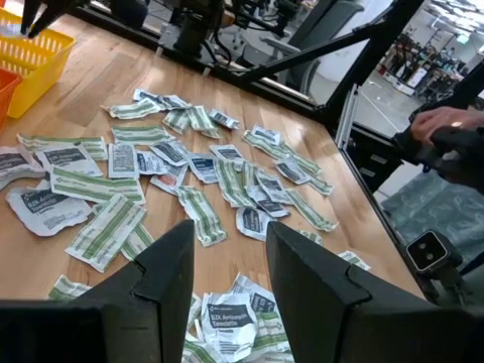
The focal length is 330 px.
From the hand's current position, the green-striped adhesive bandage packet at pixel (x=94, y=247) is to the left.
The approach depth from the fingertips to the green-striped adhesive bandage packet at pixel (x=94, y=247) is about 5 inches.
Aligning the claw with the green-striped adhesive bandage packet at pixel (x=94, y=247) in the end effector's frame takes 4 inches left and 3 inches down.
